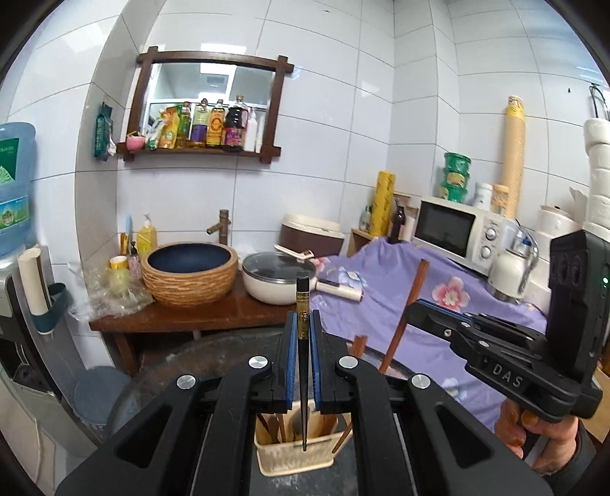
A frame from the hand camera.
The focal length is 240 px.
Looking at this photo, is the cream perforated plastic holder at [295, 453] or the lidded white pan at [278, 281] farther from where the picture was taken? The lidded white pan is further.
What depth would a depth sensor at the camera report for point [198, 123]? Maybe 31 in.
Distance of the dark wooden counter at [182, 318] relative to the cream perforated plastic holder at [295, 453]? About 23 in.
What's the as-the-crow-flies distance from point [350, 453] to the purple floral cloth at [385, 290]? Looks like 27 in.
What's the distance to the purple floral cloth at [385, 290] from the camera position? Roughly 36 in from the viewpoint.
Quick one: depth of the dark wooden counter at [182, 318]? 27 in from the camera.
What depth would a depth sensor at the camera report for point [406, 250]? Point [406, 250] sits about 40 in away.
